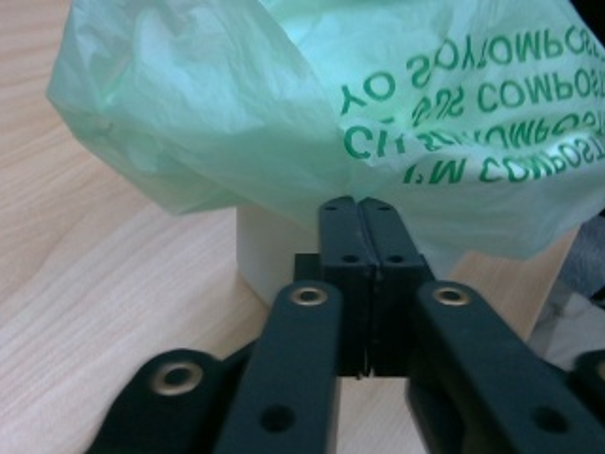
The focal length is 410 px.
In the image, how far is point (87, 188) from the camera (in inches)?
10.92

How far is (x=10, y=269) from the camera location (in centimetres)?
23.2

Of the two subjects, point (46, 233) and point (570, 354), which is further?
point (570, 354)

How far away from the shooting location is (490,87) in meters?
0.136

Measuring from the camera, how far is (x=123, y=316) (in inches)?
8.85

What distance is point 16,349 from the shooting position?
20.6 cm

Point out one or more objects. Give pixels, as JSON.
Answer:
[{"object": "white container", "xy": [275, 248]}]

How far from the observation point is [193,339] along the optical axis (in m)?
0.223

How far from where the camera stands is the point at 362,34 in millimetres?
120

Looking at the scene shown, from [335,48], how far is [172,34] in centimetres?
4.5

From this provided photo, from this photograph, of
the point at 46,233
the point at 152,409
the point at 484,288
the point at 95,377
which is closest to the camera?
the point at 152,409

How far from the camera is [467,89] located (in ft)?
0.441

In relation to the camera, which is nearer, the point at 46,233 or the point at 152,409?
the point at 152,409

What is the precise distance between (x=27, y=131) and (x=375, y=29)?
0.285 metres

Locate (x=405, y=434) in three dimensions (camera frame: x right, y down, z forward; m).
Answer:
(0.054, 0.108, 0.210)

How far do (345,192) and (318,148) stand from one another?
20 mm

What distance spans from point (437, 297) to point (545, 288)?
266 mm

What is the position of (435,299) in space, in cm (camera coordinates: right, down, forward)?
(2.4, 1.3, 7.3)
